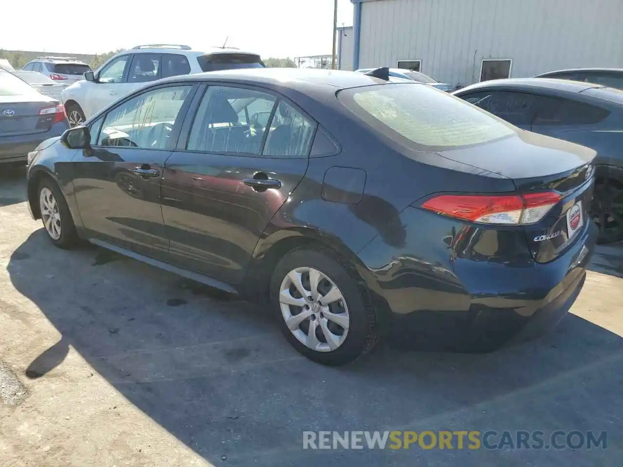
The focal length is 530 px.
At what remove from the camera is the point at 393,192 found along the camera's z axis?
102 inches

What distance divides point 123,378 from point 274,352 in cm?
88

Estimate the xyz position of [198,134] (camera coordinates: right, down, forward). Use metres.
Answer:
(-0.75, -0.66, 3.48)

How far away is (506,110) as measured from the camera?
5.55 metres

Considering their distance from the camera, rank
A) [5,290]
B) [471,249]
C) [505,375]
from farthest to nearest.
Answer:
1. [5,290]
2. [505,375]
3. [471,249]

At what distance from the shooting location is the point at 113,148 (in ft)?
13.2

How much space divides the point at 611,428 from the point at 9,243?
507 centimetres

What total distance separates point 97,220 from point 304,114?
2188 mm

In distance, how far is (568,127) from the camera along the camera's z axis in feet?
16.7

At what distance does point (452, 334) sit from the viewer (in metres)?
2.60

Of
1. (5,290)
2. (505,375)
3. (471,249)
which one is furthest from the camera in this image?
(5,290)

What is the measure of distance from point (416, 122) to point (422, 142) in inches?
11.4

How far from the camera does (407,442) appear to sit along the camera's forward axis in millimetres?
2490

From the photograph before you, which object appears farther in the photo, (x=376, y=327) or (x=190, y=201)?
(x=190, y=201)

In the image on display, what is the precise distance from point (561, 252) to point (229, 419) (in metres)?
1.86

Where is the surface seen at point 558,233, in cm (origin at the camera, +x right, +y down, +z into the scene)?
(122, 0, 258)

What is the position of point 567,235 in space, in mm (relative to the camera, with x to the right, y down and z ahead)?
(1303, 11, 2678)

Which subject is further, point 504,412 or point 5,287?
point 5,287

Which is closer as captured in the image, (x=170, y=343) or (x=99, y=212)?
(x=170, y=343)

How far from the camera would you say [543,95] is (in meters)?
5.30

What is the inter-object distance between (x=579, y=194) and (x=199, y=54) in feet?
22.6

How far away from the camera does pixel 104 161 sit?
4023mm

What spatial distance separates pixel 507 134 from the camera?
10.5 feet
